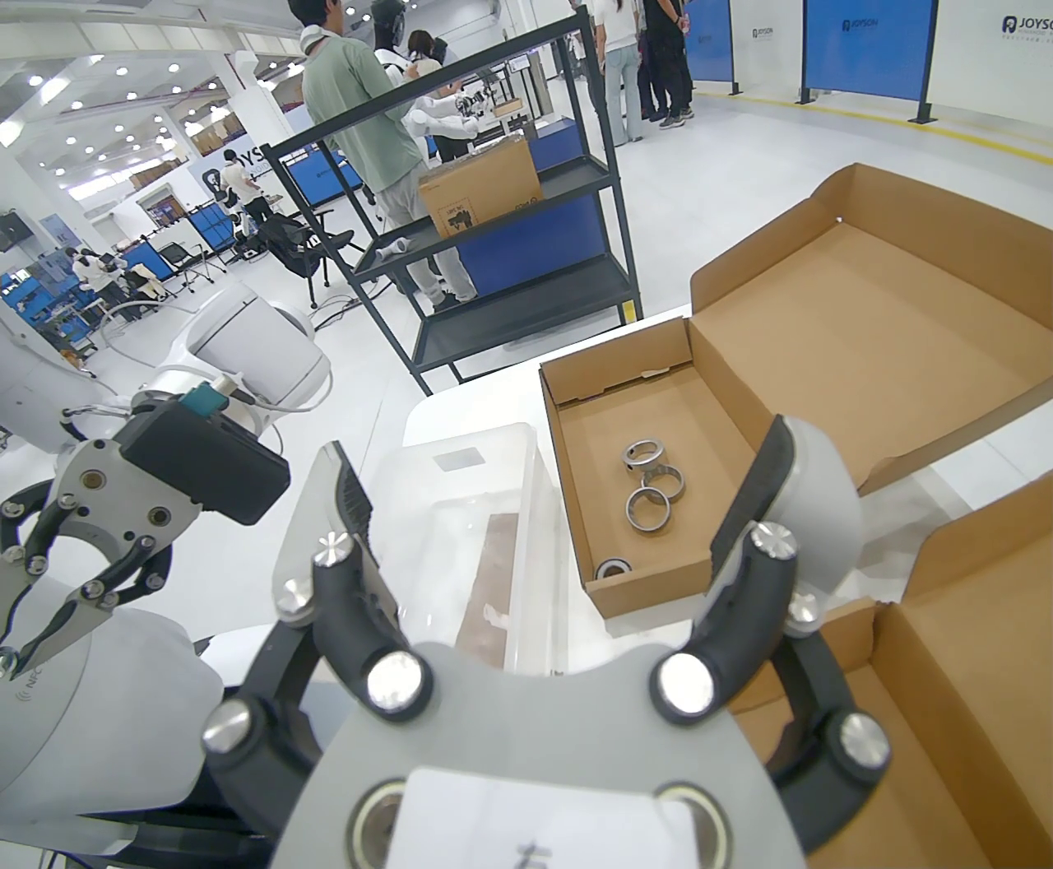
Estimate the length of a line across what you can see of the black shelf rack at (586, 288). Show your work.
Physical size ~ 75.1 cm
Opposite edges: (422, 77), (534, 334)
Apparent size = sqrt((534 - 422)**2 + (334 - 77)**2) = 280 px
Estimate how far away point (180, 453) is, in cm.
16.4
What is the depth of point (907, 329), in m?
0.346
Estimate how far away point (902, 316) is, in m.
0.355
